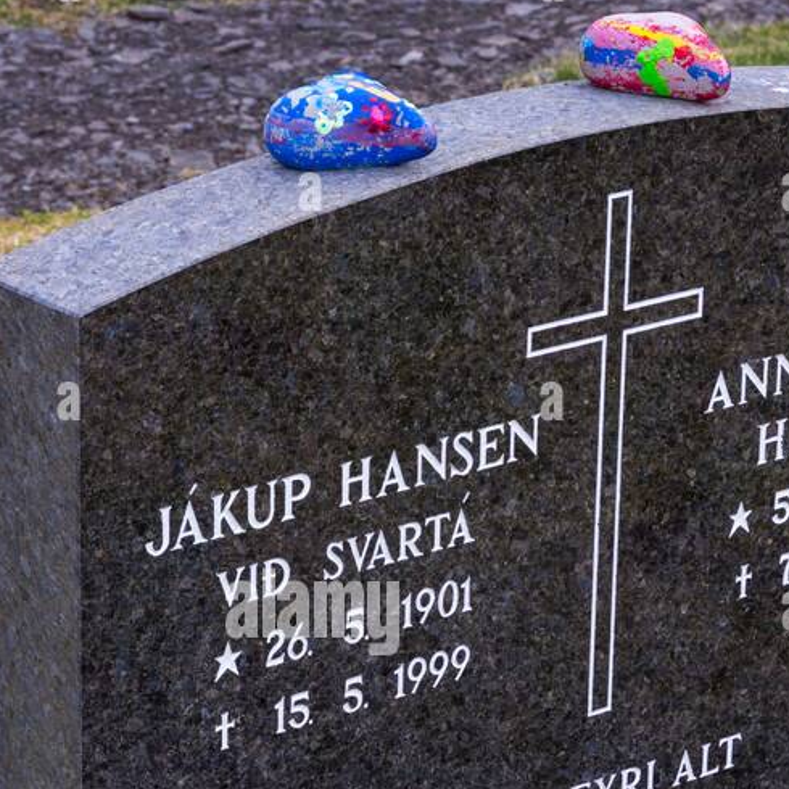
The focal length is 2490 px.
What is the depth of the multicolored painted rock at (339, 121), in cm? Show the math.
Opposite edges: (262, 140), (433, 126)
Real span ≈ 27.1 cm
Apparent span = √((433 - 262)² + (140 - 126)²) = 172 px
Distance = focal length · real span / apparent span = 2490 · 27.1 / 172 = 392.3 cm
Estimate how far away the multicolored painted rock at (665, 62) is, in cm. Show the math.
Opposite edges: (580, 48), (730, 65)
Real span ≈ 26.1 cm
Apparent span = √((730 - 580)² + (65 - 48)²) = 151 px
Distance = focal length · real span / apparent span = 2490 · 26.1 / 151 = 430.4 cm
